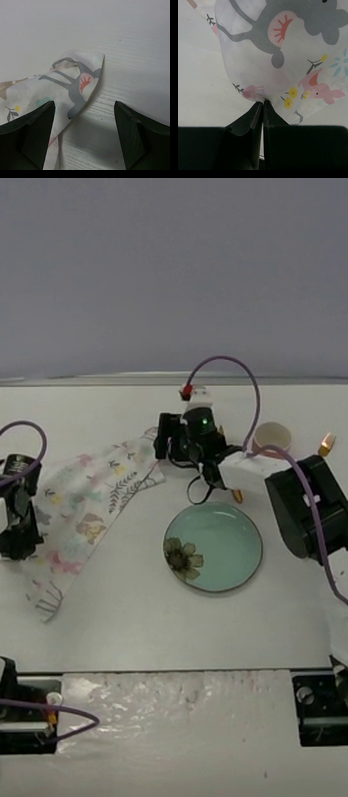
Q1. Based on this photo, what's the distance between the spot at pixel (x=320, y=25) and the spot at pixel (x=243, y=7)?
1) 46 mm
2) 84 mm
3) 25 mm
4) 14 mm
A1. 2) 84 mm

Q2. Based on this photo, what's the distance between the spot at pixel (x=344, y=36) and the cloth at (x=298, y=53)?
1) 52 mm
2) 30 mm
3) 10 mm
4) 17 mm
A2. 1) 52 mm

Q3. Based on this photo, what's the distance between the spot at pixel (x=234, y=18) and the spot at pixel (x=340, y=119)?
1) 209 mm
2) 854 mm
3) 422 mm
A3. 1) 209 mm

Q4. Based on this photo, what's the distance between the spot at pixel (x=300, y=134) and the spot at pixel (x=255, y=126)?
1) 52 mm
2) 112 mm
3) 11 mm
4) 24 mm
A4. 1) 52 mm

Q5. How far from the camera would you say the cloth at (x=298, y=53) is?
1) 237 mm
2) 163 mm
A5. 2) 163 mm

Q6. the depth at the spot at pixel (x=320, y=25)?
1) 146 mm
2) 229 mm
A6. 1) 146 mm

